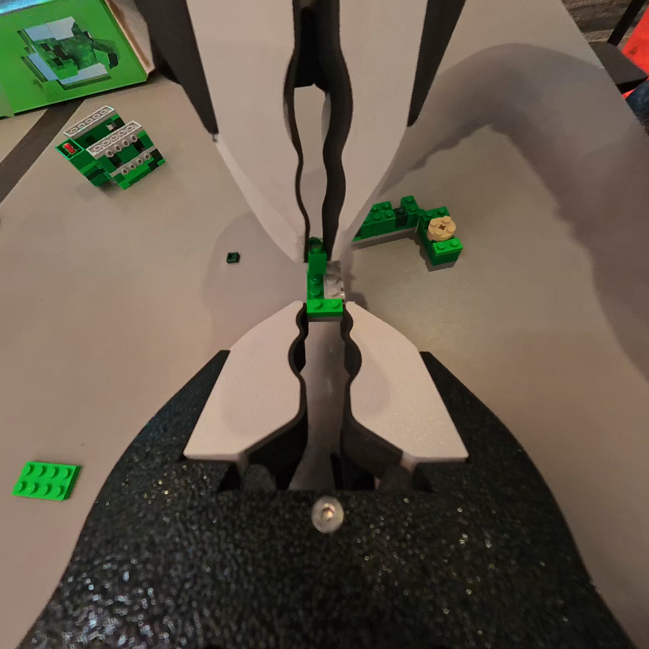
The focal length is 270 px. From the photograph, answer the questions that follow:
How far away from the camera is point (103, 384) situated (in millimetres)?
171

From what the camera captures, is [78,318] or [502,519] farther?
[78,318]

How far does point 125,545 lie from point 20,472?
17.7 cm

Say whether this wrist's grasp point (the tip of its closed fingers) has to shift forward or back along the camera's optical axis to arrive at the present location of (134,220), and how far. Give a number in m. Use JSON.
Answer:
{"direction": "forward", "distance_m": 0.091}

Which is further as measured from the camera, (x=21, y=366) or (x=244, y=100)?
(x=21, y=366)

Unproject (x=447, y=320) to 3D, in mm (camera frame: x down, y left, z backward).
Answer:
(-2, -72, -161)

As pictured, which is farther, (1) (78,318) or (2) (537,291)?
(1) (78,318)

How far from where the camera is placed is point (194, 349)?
17.4cm

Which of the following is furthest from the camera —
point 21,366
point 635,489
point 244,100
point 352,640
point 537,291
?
point 21,366

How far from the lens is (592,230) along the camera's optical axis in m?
0.173

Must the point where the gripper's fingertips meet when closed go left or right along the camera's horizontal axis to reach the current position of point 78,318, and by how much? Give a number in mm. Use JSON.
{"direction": "left", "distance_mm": 177}

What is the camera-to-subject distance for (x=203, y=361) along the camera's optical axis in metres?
0.169

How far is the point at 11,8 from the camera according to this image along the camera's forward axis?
27.8 centimetres

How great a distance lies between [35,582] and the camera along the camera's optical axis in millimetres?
130

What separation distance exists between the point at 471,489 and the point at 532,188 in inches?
8.79

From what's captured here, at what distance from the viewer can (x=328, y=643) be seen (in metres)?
0.037

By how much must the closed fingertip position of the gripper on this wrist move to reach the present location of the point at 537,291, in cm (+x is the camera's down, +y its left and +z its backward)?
(-1.0, -12.6, -1.7)

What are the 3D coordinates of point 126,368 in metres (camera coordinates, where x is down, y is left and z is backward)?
(0.028, 0.126, -0.174)

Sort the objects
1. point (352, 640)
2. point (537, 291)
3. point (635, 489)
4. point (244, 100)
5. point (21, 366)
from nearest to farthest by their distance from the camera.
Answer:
point (352, 640), point (244, 100), point (635, 489), point (537, 291), point (21, 366)

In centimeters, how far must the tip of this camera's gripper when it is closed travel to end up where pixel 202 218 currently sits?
15.2

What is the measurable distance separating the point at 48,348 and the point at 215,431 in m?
0.203

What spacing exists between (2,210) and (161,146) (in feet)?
0.539

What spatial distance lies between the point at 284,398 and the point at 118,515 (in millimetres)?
41

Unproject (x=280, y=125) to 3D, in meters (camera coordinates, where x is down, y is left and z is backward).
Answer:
(-0.061, 0.013, -0.083)

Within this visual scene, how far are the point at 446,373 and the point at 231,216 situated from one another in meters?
0.206

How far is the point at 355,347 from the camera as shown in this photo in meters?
0.097

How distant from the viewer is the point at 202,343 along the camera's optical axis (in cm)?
17.5
